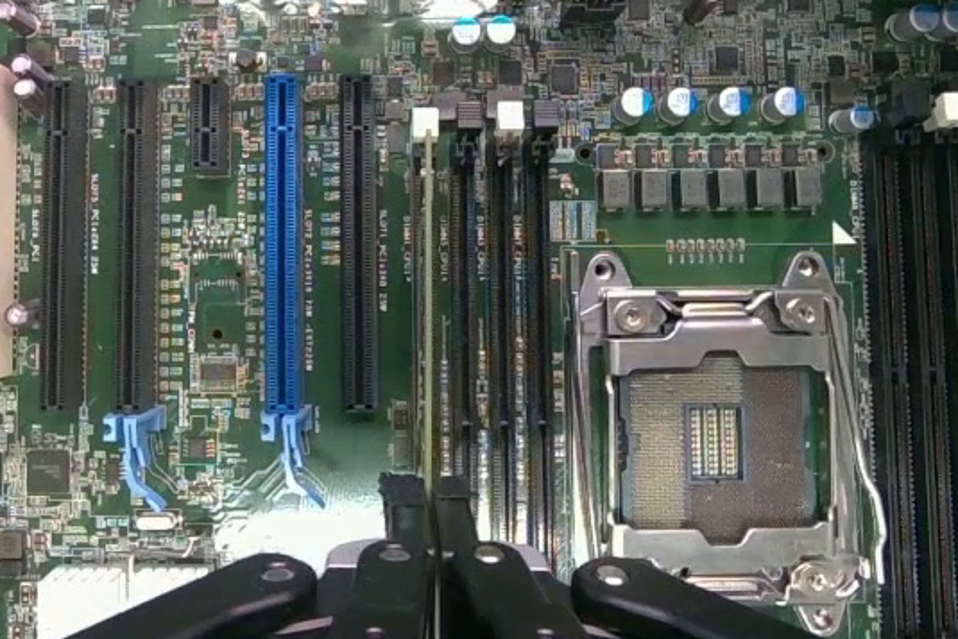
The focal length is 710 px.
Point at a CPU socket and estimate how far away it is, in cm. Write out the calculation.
Position in the image: (729, 478)
Edges: (575, 443), (863, 443)
Size in pixels = 863 - 575 = 288 px
Physical size: about 7.7 cm
Depth = focal length * physical size / size in pixels = 710 * 7.7 / 288 = 19.0 cm
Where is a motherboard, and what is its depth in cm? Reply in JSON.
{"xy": [283, 228], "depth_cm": 19.2}
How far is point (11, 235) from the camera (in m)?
0.196
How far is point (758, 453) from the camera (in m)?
0.188
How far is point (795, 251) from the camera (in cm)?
19.3
